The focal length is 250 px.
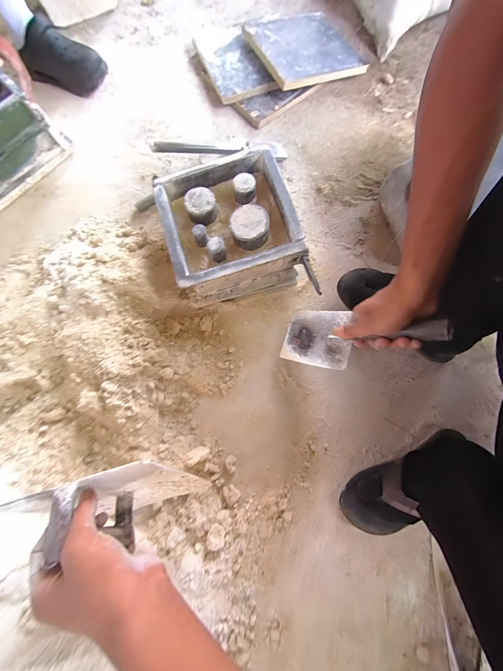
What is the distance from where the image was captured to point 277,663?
0.426 metres

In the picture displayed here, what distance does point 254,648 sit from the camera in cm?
42.6

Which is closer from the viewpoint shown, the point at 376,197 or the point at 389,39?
the point at 376,197

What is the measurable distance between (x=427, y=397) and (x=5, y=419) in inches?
32.84

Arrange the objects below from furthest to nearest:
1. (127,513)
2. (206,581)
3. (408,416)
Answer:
1. (408,416)
2. (206,581)
3. (127,513)

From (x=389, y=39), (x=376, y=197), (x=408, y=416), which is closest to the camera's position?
(x=408, y=416)

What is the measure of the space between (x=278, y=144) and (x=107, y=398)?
67.9 cm

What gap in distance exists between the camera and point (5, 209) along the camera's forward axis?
59.1 centimetres

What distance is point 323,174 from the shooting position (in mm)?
607

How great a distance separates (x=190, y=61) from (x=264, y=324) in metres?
0.748

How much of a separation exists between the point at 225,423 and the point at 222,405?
0.037m

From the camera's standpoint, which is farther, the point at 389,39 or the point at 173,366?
the point at 389,39

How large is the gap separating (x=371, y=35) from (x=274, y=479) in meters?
1.134

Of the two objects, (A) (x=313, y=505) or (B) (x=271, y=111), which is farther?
(B) (x=271, y=111)

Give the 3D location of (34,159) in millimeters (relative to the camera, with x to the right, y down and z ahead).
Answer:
(-496, -402, 571)

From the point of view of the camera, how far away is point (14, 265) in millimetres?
570

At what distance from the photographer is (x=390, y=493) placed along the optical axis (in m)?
0.431

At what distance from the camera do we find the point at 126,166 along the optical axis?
62.8 centimetres

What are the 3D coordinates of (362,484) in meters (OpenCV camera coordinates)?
(0.201, 0.269, 0.454)

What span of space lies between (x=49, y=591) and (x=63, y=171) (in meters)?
0.784

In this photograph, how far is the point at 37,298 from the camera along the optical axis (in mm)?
479

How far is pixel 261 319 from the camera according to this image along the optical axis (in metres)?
0.548

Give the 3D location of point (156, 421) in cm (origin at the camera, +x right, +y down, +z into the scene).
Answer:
(-18.2, 16.4, 48.0)
